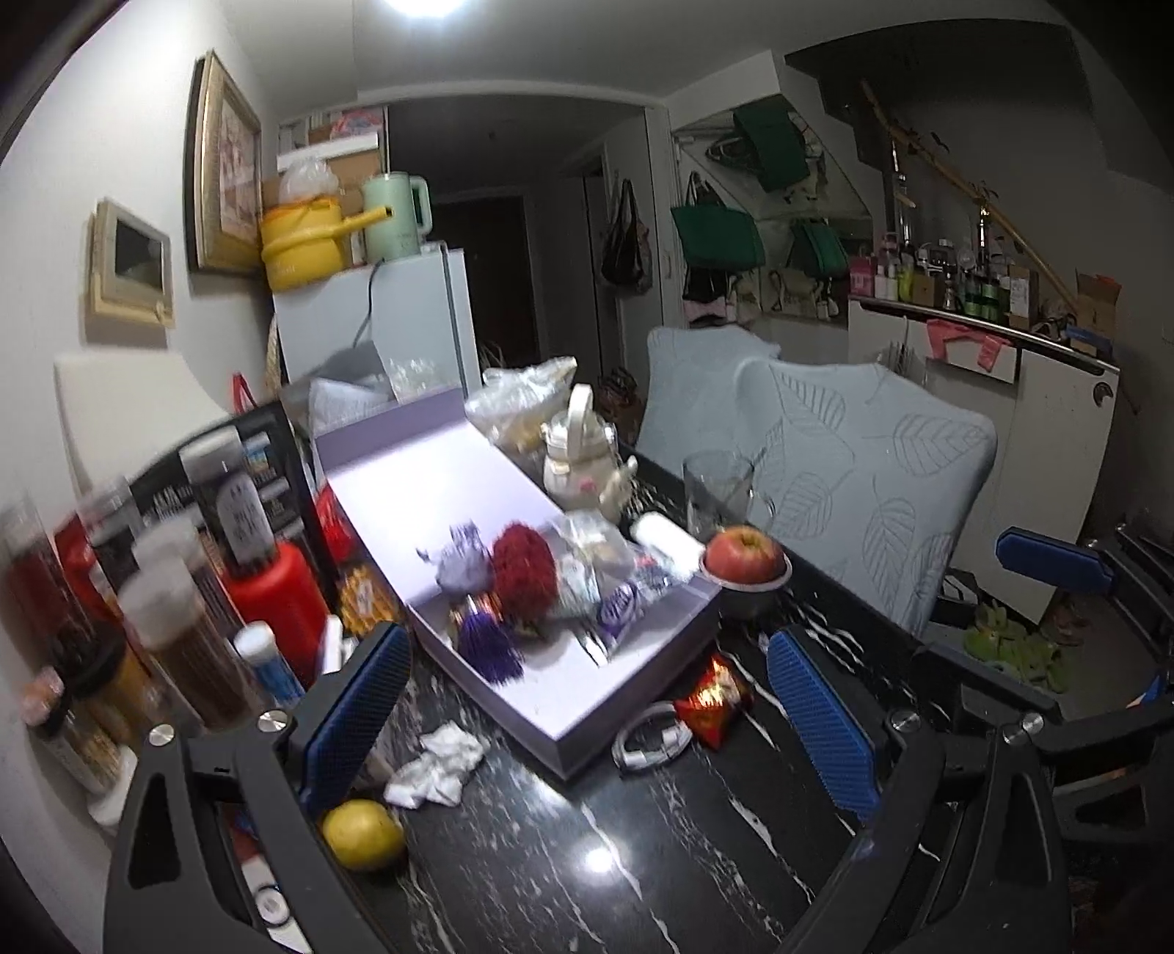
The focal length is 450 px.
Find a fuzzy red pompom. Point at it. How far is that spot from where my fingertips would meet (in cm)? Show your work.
Where the fingertips would meet: at (584, 613), depth ≈ 13.1 cm
Fuzzy red pompom: at (522, 570), depth ≈ 40.7 cm
Forward = object depth - fingertip depth = 40.7 - 13.1 = 27.6 cm
Right of the fingertips ≈ -5.7 cm
Down from the fingertips ≈ 3.3 cm
Total distance = √(forward² + right² + down²) = √(27.6² + (-5.7)² + 3.3²) = 28.4 cm
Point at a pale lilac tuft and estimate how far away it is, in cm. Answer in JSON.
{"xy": [461, 560], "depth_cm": 43.0}
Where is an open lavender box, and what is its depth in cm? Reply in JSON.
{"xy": [587, 730], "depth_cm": 30.2}
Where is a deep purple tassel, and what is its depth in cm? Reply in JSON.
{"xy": [490, 649], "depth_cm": 39.6}
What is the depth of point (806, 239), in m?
1.994
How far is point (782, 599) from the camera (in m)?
0.458
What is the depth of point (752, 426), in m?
0.697
